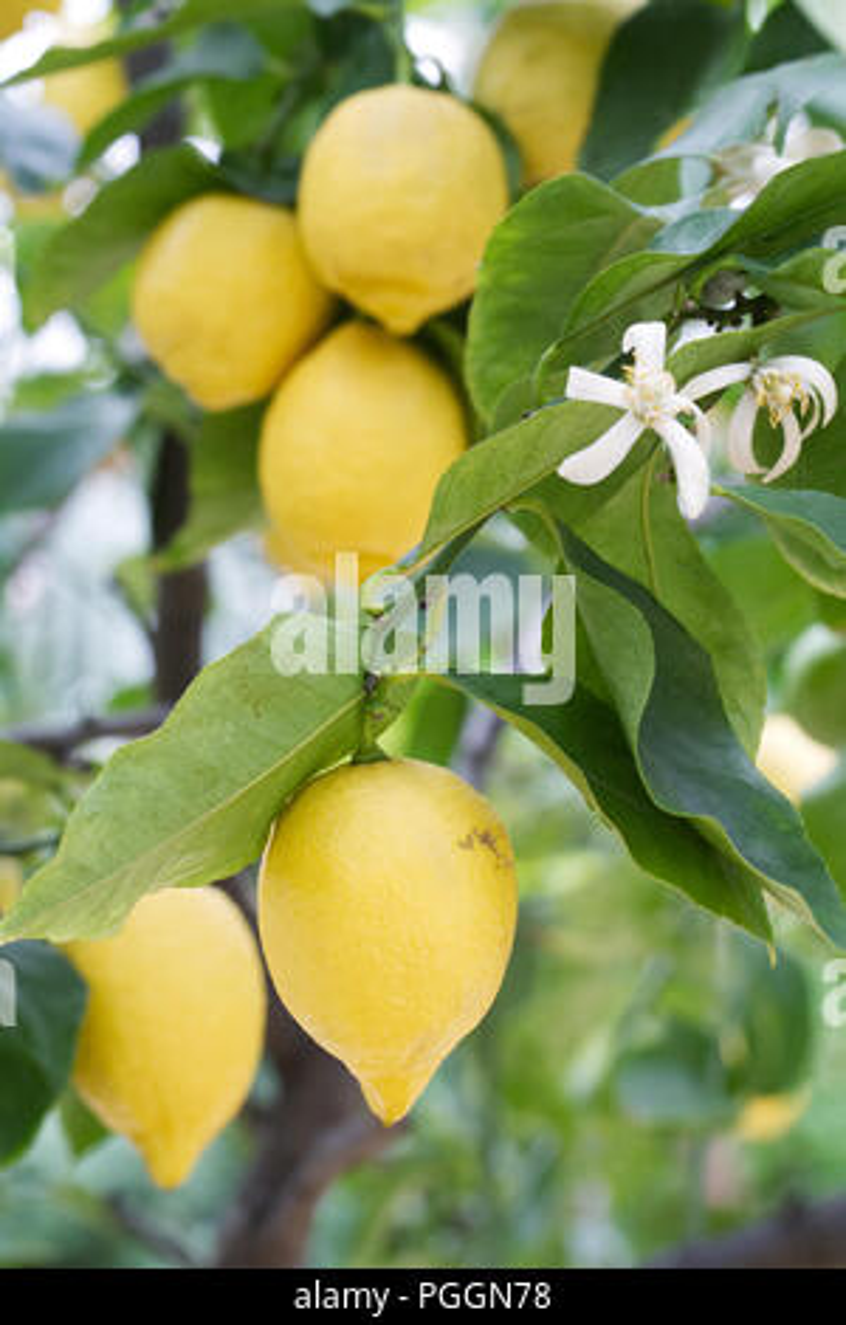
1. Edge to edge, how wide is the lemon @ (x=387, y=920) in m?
0.065 meters
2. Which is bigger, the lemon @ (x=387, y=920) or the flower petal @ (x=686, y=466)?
the lemon
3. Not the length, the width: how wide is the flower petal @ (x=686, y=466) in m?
0.008 meters
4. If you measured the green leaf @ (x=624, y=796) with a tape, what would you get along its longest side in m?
0.105 meters
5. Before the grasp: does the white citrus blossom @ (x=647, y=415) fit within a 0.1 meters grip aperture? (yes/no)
yes
